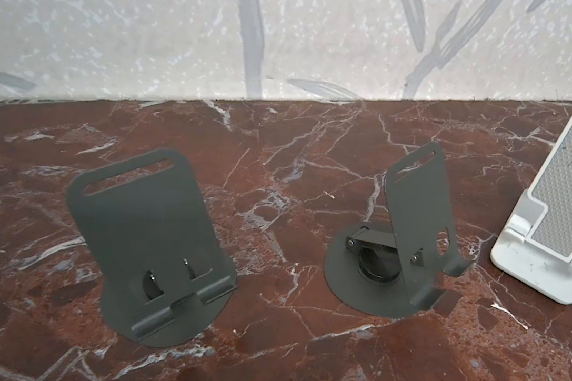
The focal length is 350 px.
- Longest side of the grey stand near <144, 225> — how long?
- 4.3 in.
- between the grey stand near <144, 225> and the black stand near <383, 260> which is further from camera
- That would be the black stand.
